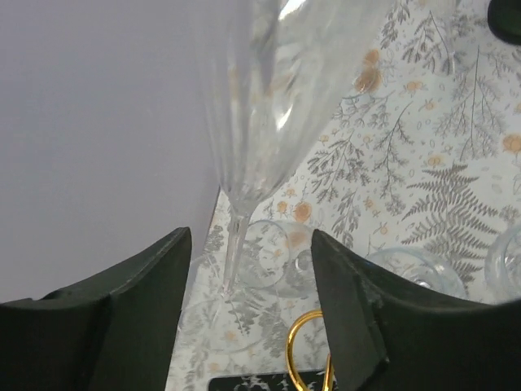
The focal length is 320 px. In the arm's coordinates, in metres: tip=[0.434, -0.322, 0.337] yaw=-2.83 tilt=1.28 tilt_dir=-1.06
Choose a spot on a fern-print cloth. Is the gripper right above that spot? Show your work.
Fern-print cloth: at (413, 164)
Where the gripper would land: (398, 283)
Gap right in the image ≈ 0.041 m
Gap up in the image ≈ 0.149 m
Image right, in the arm's axes = (cos(yaw), sin(yaw)) = (cos(-2.83), sin(-2.83)) = (-0.952, -0.307)
Image up, in the arm's axes = (-sin(yaw), cos(yaw)) = (0.307, -0.952)
Move = gap right × image right + gap up × image up = 0.041 × (-0.952, -0.307) + 0.149 × (0.307, -0.952) = (0.007, -0.154) m
Goal = tip + move = (0.434, -0.322) + (0.007, -0.154) = (0.441, -0.476) m
Distance to move = √(0.007² + (-0.154)²) = 0.154 m
Lined up (within 0.02 m)? 0.154 ≥ 0.02, so no
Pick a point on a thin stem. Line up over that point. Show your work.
Thin stem: at (236, 234)
Where the gripper would land: (398, 283)
Gap right in the image ≈ -0.243 m
Gap up in the image ≈ 0.092 m
Image right, in the arm's axes = (cos(yaw), sin(yaw)) = (cos(-2.83), sin(-2.83)) = (-0.952, -0.307)
Image up, in the arm's axes = (-sin(yaw), cos(yaw)) = (0.307, -0.952)
Move = gap right × image right + gap up × image up = -0.243 × (-0.952, -0.307) + 0.092 × (0.307, -0.952) = (0.260, -0.013) m
Goal = tip + move = (0.434, -0.322) + (0.260, -0.013) = (0.694, -0.335) m
Distance to move = √(0.260² + (-0.013)²) = 0.260 m
Lined up to begin with (within 0.02 m)? 0.260 ≥ 0.02, so no
